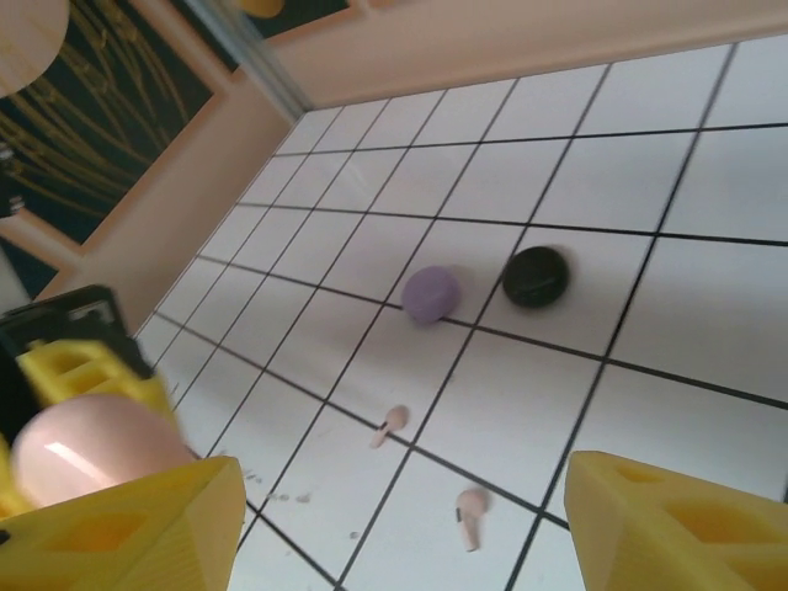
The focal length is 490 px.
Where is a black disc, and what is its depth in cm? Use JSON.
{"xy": [537, 276], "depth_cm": 34.3}
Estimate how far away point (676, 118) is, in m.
0.378
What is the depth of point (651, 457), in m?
0.258
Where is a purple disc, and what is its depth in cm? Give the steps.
Pixel: (431, 296)
Endpoints: (403, 309), (457, 280)
Size in pixels = √((457 − 403)² + (309 − 280)²) = 61 px
Actual size ≈ 5.0 cm
Depth = focal length × actual size / size in pixels = 490 × 5.0 / 61 = 40.2 cm
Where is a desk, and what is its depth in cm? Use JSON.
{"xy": [690, 185], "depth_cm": 33.9}
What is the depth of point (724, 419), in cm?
25.0
